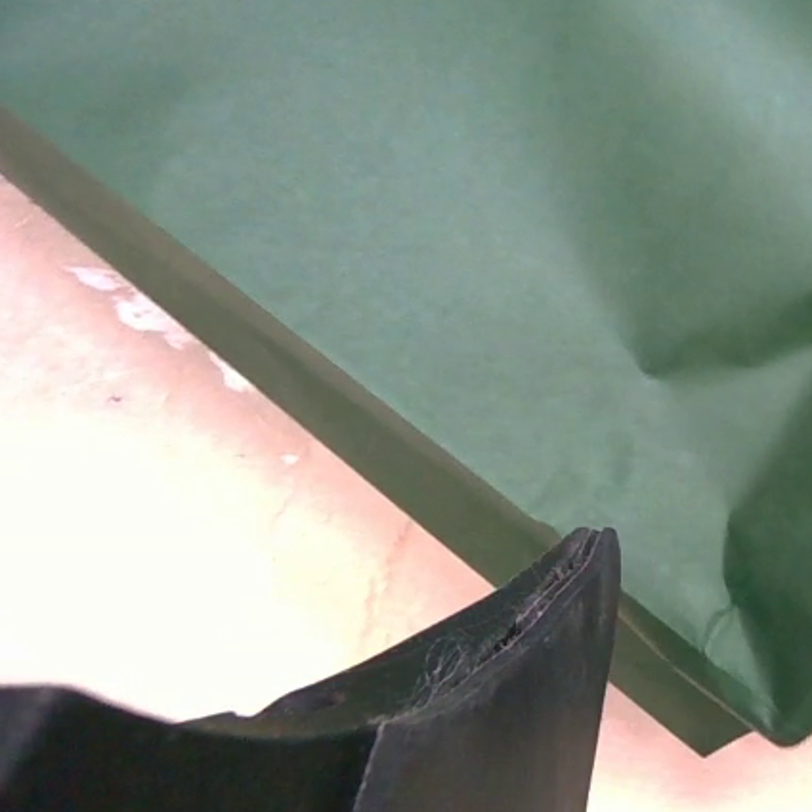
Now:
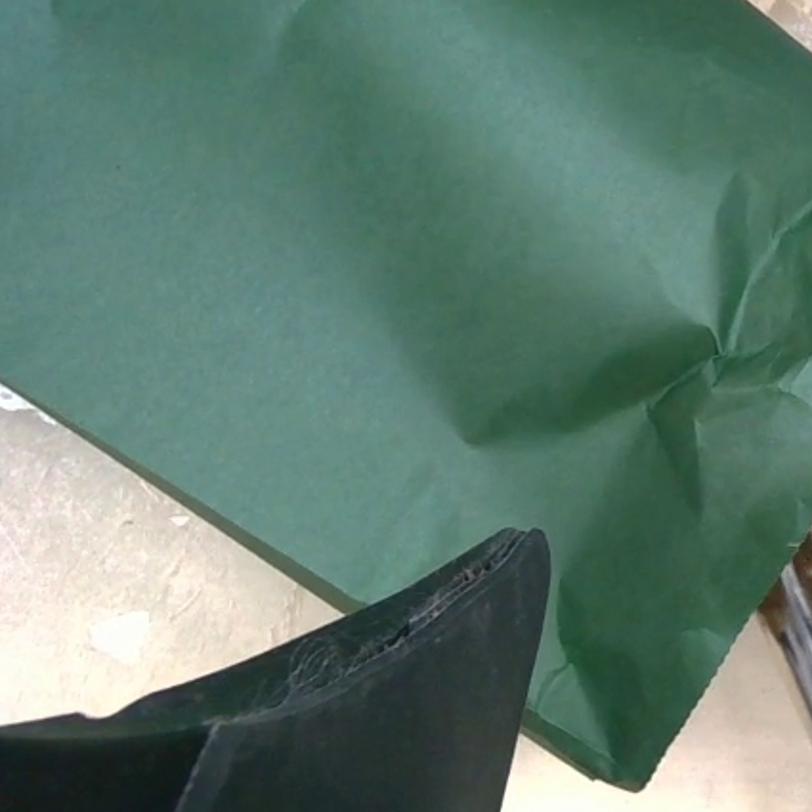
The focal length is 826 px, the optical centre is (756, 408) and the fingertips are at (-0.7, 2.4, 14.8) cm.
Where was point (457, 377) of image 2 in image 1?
[643, 303]
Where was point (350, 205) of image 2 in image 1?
[554, 120]
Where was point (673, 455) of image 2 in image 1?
out of view
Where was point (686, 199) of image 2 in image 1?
out of view
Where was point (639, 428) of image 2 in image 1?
out of view
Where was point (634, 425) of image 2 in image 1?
out of view
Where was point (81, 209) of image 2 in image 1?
[289, 101]
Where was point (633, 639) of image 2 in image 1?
[803, 578]
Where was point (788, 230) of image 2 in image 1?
out of view
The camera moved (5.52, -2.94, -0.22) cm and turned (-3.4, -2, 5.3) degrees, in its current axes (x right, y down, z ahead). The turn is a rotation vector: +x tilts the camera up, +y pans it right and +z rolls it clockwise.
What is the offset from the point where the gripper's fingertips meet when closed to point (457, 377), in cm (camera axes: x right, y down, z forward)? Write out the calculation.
In image 1: (643, 303)
Lens distortion: small
Without the rotation = (643, 303) rotated by (3.4, 2, -5.3) degrees = (660, 263)
Shift in x = 660 - 457 = 203 px
Pixels from centre = 660 - 756 = -96 px
Depth = (focal length · move right - pixels from centre · move ahead) / shift = (826 · 5.52 - (-96) · (-0.22)) / 203 = (4559.52 - 21.12) / 203 = 4538.4 / 203 = 22.4 cm
Right of the camera = (x - centre x) · depth / focal length = (457 - 756) · 22.4 / 826 = -8.1 cm
Down from the camera = (y - centre y) · depth / focal length = (377 - 408) · 22.4 / 826 = -0.8 cm
From the fingertips = (right, down, depth) - fingertips = (-8.1, -0.8, 22.4) - (-0.7, 2.4, 14.8) = (-7.4, -3.2, 7.6) cm
Between the fingers? no
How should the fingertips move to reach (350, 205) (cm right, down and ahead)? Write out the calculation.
In image 1: (554, 120)
Lens distortion: small
Without the rotation = (554, 120) rotated by (3.4, 2, -5.3) degrees = (552, 86)
Shift in x = 552 - 350 = 202 px
Pixels from centre = 552 - 756 = -204 px
Depth = (focal length · move right - pixels from centre · move ahead) / shift = (826 · 5.52 - (-204) · (-0.22)) / 202 = (4559.52 - 44.88) / 202 = 4514.64 / 202 = 22.3 cm
Right of the camera = (x - centre x) · depth / focal length = (350 - 756) · 22.3 / 826 = -11.0 cm
Down from the camera = (y - centre y) · depth / focal length = (205 - 408) · 22.3 / 826 = -5.5 cm
From the fingertips = (right, down, depth) - fingertips = (-11.0, -5.5, 22.3) - (-0.7, 2.4, 14.8) = (-10.3, -7.9, 7.5) cm
Between the fingers? no
